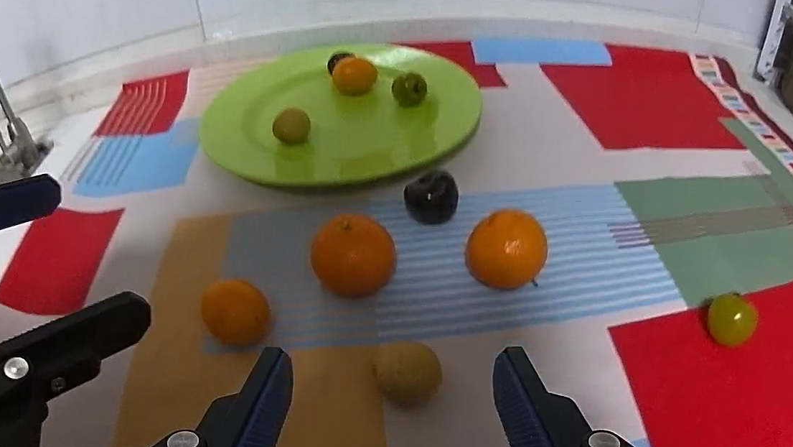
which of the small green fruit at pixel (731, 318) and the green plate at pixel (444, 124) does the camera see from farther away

green plate

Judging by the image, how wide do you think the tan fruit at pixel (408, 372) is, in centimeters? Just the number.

3

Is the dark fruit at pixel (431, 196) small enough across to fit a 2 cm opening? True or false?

false

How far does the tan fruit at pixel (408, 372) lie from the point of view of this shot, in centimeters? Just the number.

17

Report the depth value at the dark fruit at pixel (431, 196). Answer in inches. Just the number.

9

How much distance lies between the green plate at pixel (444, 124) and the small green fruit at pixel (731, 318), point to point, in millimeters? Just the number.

224

